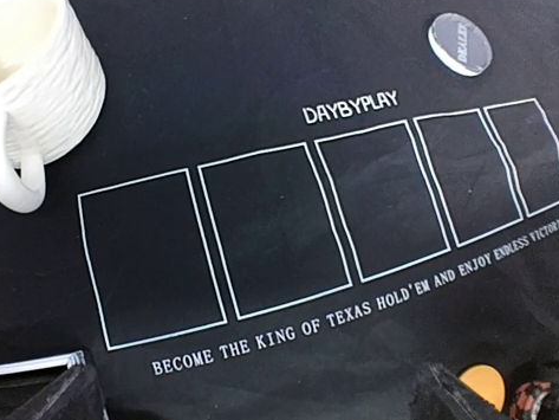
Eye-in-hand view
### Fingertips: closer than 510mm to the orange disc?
yes

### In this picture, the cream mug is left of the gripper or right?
left

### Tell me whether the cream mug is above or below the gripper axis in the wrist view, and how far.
up by 43mm

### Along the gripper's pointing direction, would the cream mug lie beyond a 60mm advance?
yes

